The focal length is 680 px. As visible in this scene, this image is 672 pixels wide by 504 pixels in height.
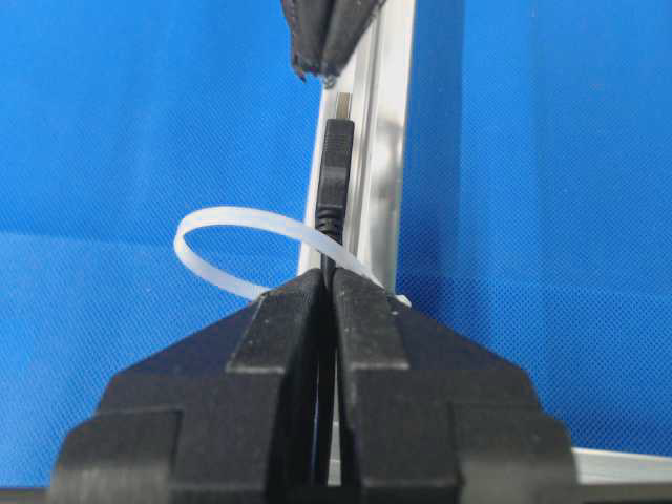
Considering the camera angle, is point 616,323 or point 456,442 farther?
point 616,323

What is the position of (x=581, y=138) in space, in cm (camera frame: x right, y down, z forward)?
(9.5, -4.7, 26.0)

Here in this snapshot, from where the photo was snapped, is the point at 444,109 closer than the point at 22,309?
No

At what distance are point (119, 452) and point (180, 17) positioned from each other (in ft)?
0.816

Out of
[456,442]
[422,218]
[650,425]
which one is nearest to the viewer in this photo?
[456,442]

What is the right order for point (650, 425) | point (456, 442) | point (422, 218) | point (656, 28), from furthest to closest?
point (656, 28) > point (422, 218) > point (650, 425) > point (456, 442)

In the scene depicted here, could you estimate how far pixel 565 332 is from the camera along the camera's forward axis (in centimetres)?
22.5

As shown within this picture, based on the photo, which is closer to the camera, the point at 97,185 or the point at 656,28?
the point at 97,185

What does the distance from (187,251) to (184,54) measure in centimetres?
13.1

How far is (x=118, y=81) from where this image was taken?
0.267 metres

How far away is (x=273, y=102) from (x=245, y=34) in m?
0.036

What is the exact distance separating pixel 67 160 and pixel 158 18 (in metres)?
0.074

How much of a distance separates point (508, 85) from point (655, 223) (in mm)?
77

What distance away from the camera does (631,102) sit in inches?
10.52

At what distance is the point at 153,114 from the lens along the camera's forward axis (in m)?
0.261

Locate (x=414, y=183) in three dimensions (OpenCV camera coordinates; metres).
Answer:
(0.030, -0.029, 0.250)

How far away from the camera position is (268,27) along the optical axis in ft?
0.916

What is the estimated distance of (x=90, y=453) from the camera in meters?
0.066

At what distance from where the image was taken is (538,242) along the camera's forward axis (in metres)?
0.240

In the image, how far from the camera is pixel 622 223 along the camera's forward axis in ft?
0.800

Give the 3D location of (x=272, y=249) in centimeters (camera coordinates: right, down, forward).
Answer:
(-2.1, -0.4, 23.7)

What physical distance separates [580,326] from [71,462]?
193 mm

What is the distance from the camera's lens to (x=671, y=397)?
21.6 centimetres
